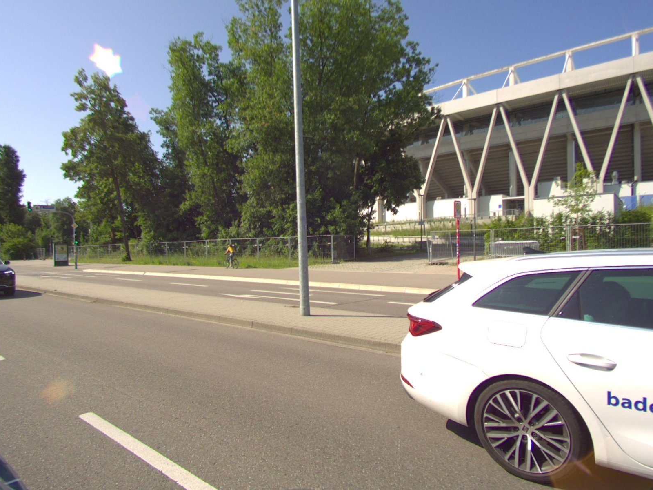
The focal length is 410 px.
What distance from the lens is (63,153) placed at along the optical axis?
1691 inches

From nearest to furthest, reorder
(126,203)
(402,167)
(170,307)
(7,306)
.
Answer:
1. (170,307)
2. (7,306)
3. (402,167)
4. (126,203)

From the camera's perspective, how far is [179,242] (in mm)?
41630

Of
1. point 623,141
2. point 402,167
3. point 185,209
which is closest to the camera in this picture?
point 185,209

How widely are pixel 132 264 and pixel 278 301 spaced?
1282 inches

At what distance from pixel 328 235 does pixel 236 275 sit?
34.3 ft

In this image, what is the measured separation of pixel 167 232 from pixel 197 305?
3886cm

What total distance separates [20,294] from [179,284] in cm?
654

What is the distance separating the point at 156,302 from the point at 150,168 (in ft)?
128

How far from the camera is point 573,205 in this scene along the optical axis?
2386 cm

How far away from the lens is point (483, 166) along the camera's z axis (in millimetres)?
64999

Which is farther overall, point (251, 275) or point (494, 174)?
point (494, 174)

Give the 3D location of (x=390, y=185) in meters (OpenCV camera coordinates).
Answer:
(6.58, -5.90, 42.42)

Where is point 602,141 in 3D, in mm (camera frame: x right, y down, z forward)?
(41799, -15330, 64528)

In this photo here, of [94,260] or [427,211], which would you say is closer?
[94,260]

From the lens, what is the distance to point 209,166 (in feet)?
141

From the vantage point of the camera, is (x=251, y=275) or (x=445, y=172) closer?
(x=251, y=275)

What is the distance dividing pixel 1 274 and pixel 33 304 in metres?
4.09

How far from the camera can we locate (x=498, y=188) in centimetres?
8118

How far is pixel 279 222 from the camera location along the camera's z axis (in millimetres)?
32056

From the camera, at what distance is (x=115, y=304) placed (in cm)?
1103

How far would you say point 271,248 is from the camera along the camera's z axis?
3469 cm

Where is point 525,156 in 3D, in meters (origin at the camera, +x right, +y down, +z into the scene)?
(33.78, -14.75, 71.69)
